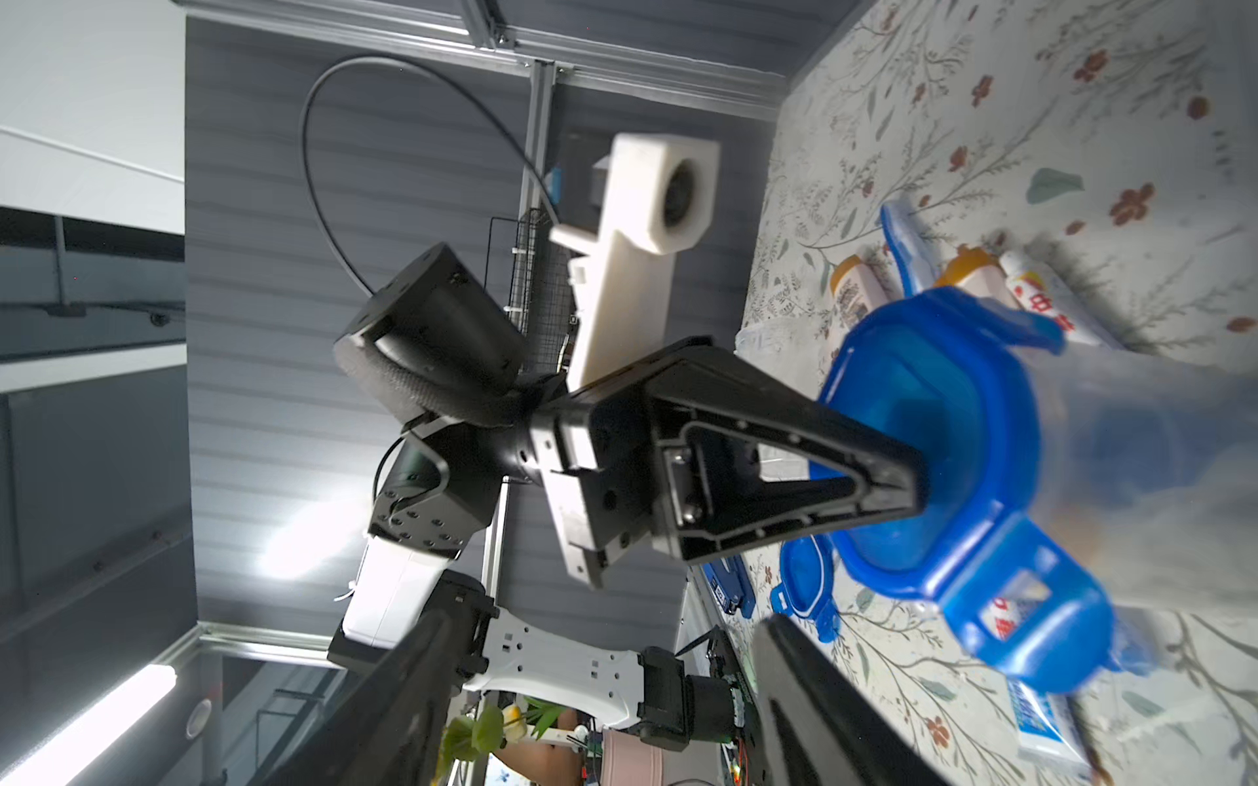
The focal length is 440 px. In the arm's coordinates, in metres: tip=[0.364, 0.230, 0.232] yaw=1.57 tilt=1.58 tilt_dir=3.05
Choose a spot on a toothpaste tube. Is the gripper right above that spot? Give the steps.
Toothpaste tube: pixel (1037, 287)
Where the gripper would land: (1032, 696)
Offset right in the picture: about 0.079 m
Offset up in the picture: about 0.159 m
Picture right, in the arm's axes = (cos(yaw), sin(yaw)) = (cos(1.57), sin(1.57)) = (0.001, 1.000)
Picture up, in the arm's axes = (-sin(yaw), cos(yaw)) = (-1.000, 0.001)
Move = offset right * picture right + offset up * picture up = 0.079 * (0.001, 1.000) + 0.159 * (-1.000, 0.001) = (-0.159, 0.079) m
Goal = tip + move = (0.364, 0.230) + (-0.159, 0.079) = (0.205, 0.309) m
Distance to move = sqrt((-0.159)^2 + 0.079^2) = 0.178 m
Lined up (within 0.02 m)? 0.178 >= 0.02, so no
